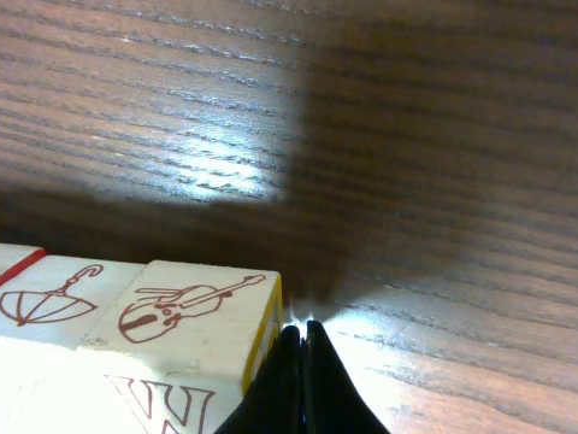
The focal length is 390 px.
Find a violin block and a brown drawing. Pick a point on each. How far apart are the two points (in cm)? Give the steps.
Violin block: pixel (174, 347), depth ≈ 7.3 cm
Brown drawing: pixel (153, 315), depth ≈ 8.1 cm
Offset across the image ≈ 0.8 cm
Depth offset = 8.1 − 7.3 = 0.8 cm
Total distance = √(offset across the image² + depth offset²) = √(0.8² + 0.8²) = 1.1 cm
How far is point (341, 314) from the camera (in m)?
0.10
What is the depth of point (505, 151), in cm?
8.1
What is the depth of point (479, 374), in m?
0.10
